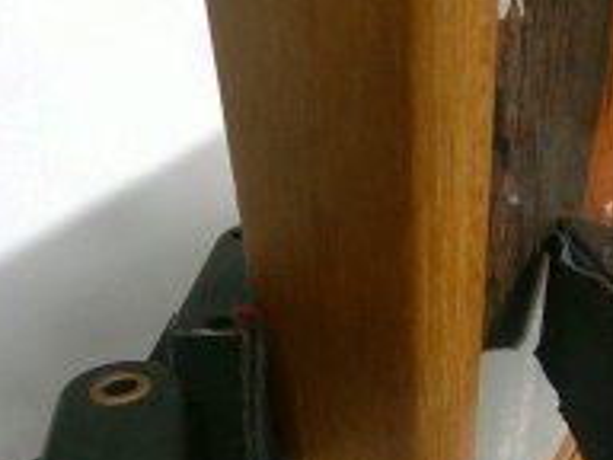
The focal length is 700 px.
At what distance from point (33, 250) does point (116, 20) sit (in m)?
0.118

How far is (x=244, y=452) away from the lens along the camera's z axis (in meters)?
0.077

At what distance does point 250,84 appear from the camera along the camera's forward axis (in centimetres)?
6.1

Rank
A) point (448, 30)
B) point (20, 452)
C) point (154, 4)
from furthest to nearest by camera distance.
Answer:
point (154, 4) → point (20, 452) → point (448, 30)

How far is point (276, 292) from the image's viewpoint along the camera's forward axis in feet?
0.236

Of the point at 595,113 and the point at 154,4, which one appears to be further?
the point at 154,4

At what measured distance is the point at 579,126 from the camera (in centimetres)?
9.8

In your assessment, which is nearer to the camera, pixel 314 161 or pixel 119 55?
pixel 314 161

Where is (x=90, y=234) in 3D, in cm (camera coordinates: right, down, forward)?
(-6.1, 0.2, 20.3)

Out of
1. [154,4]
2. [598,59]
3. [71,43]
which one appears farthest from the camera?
[154,4]

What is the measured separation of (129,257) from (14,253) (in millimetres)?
30

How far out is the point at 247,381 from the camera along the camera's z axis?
0.246 ft

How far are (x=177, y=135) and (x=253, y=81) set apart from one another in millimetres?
186

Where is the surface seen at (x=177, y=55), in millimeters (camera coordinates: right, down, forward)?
(-49, -66, 271)

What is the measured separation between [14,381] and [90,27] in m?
0.151

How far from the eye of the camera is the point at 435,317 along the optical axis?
2.43 inches

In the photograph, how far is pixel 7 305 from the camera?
7.11 inches

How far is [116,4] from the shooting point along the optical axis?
11.11 inches

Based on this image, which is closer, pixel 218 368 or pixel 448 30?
pixel 448 30

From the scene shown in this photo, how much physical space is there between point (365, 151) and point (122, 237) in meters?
0.160

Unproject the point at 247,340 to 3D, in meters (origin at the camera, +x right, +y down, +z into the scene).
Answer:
(-0.006, 0.012, 0.074)

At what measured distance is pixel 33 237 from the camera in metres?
0.197
